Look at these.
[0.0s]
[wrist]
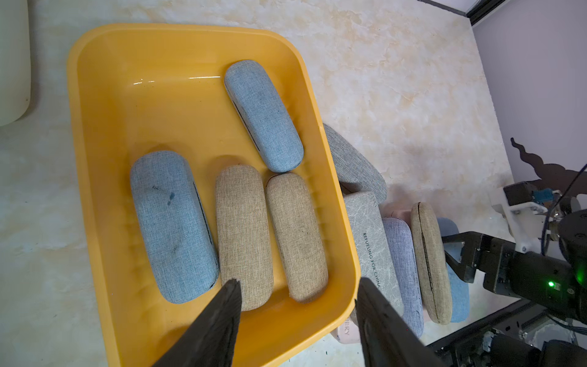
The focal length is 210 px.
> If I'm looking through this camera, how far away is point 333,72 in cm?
38.6 cm
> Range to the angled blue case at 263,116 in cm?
27.4 cm
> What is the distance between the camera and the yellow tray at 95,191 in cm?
18.2 cm
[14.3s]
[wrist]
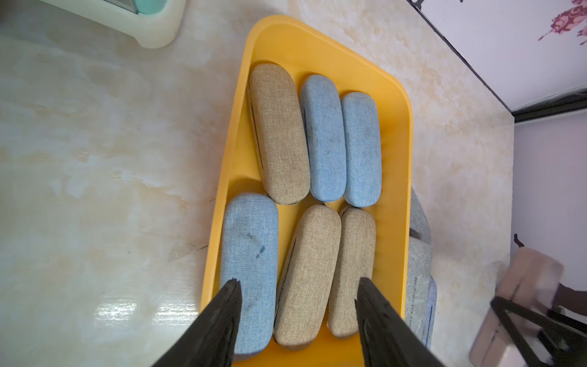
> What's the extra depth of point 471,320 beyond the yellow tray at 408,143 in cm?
17.8 cm
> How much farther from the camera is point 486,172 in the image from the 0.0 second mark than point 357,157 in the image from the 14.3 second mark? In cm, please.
22.0 cm
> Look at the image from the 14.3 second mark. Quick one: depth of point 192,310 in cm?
21.6 cm
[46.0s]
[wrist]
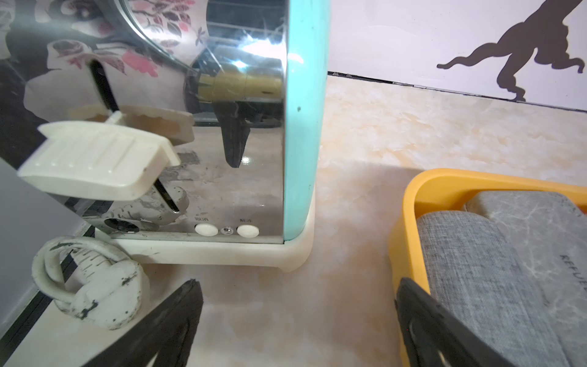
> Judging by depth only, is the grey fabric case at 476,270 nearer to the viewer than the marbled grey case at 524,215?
Yes
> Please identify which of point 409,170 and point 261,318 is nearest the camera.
Point 261,318
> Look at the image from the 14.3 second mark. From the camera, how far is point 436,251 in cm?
41.7 cm
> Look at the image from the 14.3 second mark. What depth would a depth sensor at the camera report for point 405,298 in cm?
27.7 cm
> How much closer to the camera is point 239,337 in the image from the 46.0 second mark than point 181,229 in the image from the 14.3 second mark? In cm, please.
6.5 cm
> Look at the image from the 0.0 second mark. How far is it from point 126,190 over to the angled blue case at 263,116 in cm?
17.9 cm
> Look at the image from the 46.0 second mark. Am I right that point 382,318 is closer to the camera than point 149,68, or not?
No
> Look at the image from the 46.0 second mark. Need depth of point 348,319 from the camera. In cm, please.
16.2 cm
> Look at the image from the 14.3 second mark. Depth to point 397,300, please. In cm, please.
26.5 cm
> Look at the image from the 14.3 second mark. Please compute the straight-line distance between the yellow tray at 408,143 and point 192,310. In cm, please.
32.7 cm
